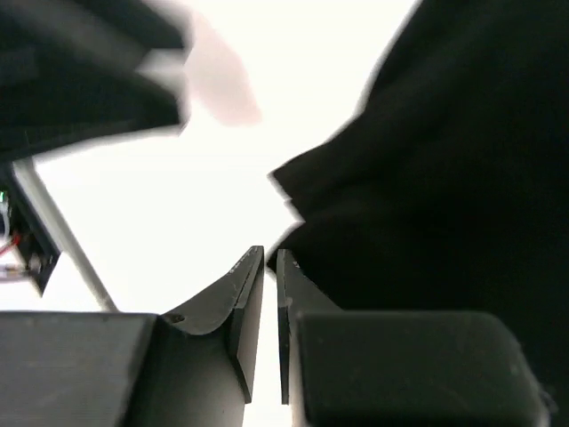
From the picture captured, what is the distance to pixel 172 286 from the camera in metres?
0.270

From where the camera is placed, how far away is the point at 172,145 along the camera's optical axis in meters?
0.229

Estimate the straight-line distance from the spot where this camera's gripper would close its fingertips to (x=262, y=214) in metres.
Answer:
0.056

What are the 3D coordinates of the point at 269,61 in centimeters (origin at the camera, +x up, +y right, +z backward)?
(7.9, -0.7, -17.5)

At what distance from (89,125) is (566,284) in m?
0.176

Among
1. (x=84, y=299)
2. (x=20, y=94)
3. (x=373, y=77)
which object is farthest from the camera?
(x=84, y=299)

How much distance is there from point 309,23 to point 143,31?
0.238 feet

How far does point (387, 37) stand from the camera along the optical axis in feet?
0.467

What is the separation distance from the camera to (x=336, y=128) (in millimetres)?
165

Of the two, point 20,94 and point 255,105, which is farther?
point 255,105

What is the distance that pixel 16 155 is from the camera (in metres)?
0.114

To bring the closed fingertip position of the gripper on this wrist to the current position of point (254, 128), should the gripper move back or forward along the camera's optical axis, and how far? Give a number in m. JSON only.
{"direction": "forward", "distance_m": 0.040}

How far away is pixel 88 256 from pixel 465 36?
0.349 metres

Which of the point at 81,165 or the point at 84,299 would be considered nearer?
the point at 81,165

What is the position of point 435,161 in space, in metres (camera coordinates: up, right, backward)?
(0.023, 0.060, -0.137)

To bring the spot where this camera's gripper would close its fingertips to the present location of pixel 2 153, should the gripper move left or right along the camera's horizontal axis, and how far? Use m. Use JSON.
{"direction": "left", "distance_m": 0.086}

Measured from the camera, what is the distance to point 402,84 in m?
0.141

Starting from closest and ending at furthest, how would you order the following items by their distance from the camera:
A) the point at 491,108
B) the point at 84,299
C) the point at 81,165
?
the point at 491,108
the point at 81,165
the point at 84,299

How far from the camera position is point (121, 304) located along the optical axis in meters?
0.325

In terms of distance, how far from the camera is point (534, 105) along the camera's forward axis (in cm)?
11.8

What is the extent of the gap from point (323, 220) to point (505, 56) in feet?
0.312

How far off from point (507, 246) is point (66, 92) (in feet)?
0.535

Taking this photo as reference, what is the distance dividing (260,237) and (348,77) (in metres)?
0.100

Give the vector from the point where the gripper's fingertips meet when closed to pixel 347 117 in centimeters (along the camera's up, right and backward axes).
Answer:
(6.3, 3.5, -1.1)

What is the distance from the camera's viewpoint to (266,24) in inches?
6.71

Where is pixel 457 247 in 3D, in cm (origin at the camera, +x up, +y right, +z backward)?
(-1.2, 7.1, -14.2)

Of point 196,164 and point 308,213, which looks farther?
point 196,164
